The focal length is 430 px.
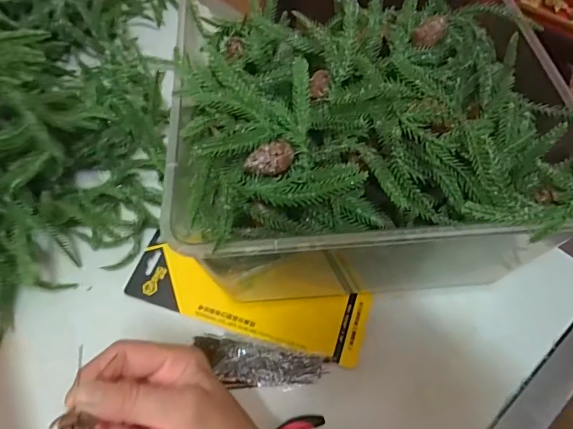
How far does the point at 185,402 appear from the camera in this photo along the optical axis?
22.4 centimetres

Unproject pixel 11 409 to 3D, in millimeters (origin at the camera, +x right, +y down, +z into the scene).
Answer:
(-232, 165, 344)

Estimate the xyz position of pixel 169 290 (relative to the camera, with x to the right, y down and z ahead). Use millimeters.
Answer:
(-112, 74, 402)

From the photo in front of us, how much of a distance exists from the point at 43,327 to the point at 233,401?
0.234 meters

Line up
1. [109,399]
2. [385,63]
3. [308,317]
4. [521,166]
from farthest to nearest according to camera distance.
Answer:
[308,317] > [385,63] > [521,166] > [109,399]

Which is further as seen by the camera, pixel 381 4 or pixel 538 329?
pixel 381 4

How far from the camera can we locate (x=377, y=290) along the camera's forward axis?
1.309 ft

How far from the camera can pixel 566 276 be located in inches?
15.68

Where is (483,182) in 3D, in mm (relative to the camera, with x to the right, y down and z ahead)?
(126, -19, 281)

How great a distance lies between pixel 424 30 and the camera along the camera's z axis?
361 mm

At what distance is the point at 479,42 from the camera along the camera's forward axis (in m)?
0.366

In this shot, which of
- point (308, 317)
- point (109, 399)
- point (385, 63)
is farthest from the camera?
point (308, 317)

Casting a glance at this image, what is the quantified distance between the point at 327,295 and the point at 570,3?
64.5cm

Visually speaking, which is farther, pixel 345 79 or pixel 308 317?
pixel 308 317

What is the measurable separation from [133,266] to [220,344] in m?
0.123

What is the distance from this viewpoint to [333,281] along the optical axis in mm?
398

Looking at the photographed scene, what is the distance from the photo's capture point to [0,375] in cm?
36.1

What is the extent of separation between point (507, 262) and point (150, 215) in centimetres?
33.7

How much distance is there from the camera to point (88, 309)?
394 mm

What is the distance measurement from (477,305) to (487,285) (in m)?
0.022

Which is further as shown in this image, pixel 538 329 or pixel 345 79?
pixel 538 329

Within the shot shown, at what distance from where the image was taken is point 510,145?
30.7cm

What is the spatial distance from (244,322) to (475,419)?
206mm
